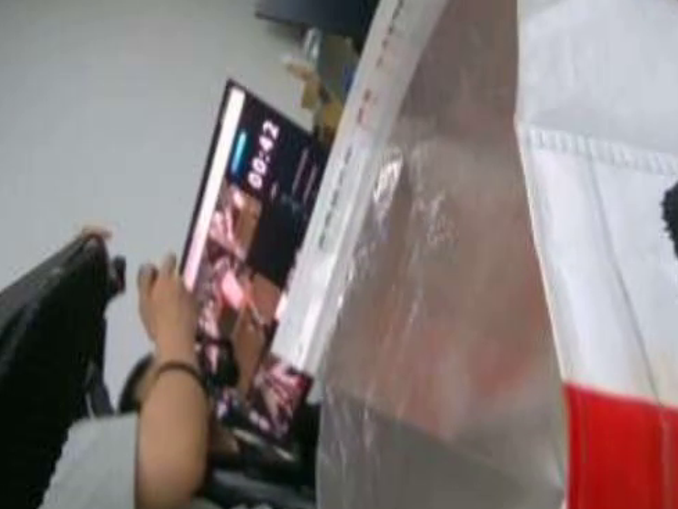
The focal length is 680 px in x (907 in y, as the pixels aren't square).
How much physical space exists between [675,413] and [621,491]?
0.080 ft

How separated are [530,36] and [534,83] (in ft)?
0.05

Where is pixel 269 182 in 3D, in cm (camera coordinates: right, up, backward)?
(-11.9, 9.8, -118.8)

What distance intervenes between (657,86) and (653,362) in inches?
3.96

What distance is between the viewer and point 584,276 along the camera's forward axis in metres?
0.20

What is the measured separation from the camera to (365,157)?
0.40 meters

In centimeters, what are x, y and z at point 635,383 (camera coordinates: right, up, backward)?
(7.7, -2.4, -17.8)

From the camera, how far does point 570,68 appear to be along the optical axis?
9.42 inches

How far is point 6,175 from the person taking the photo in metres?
3.43

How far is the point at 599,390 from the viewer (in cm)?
17.4

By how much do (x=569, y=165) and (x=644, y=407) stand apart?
6.7 centimetres

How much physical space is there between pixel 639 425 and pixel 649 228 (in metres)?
0.06

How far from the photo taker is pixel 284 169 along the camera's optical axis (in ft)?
3.88

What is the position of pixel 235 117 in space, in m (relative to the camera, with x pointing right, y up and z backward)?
(-0.182, 0.186, -1.191)

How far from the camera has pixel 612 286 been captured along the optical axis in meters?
0.20

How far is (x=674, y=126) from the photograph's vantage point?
0.24m

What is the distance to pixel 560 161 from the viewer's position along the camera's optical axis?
0.719 feet

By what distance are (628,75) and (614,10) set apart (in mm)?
27
